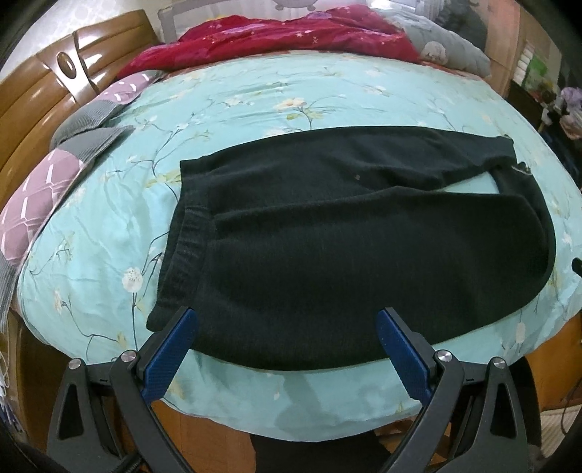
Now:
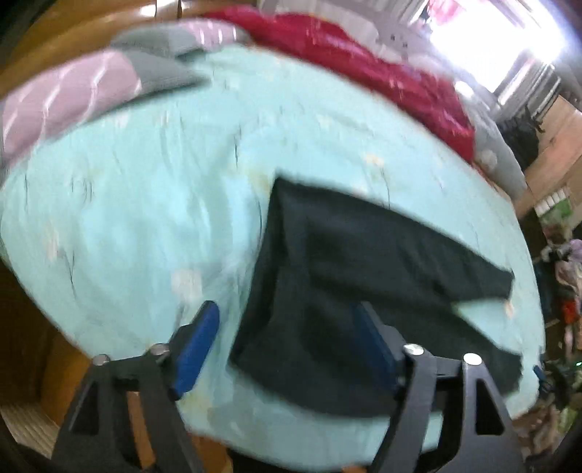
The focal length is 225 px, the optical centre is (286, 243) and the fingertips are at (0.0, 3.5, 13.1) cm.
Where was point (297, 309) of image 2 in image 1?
[207, 261]
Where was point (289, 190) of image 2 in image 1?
[193, 170]
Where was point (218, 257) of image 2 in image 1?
[146, 248]
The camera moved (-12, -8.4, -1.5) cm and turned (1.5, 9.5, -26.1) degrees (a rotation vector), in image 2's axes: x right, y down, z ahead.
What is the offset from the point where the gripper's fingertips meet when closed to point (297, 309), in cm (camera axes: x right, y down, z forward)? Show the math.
Same point in image 1: (207, 261)
Lens distortion: small
Corrected for the turn = (207, 261) rotated by (-1.5, -9.5, 26.1) degrees = (162, 220)
Shift in x = 162 - 297 = -135 px
Pixels from centre = 162 - 286 = -124 px
Depth = (focal length · move right - pixels from centre · move ahead) / shift = (225 · (-12) - (-124) · (-1.5)) / (-135) = (-2700 - 186) / (-135) = -2886 / (-135) = 21.4 cm
Right of the camera ≈ 1.1 cm
Down from the camera ≈ 6.5 cm
Offset = (right, down, depth) - fingertips = (1.1, 6.5, 21.4) - (0.0, 3.5, 13.1) = (1.1, 3.0, 8.3) cm
Would closing now pinch that exact spot? no
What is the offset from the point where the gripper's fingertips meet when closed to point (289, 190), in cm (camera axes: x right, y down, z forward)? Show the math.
Same point in image 1: (193, 170)
Lens distortion: significant, but it mostly cancels in the depth
Corrected for the turn = (193, 170) rotated by (-1.5, -9.5, 26.1) degrees = (193, 127)
Shift in x = 193 - 289 = -96 px
Pixels from centre = 193 - 286 = -93 px
Depth = (focal length · move right - pixels from centre · move ahead) / shift = (225 · (-12) - (-93) · (-1.5)) / (-96) = (-2700 - 139.5) / (-96) = -2839.5 / (-96) = 29.6 cm
Right of the camera = (x - centre x) · depth / focal length = (289 - 286) · 29.6 / 225 = 0.4 cm
Down from the camera = (y - centre y) · depth / focal length = (190 - 243) · 29.6 / 225 = -7.0 cm
Offset = (right, down, depth) - fingertips = (0.4, -7.0, 29.6) - (0.0, 3.5, 13.1) = (0.4, -10.5, 16.5) cm
Would closing now pinch that exact spot? no
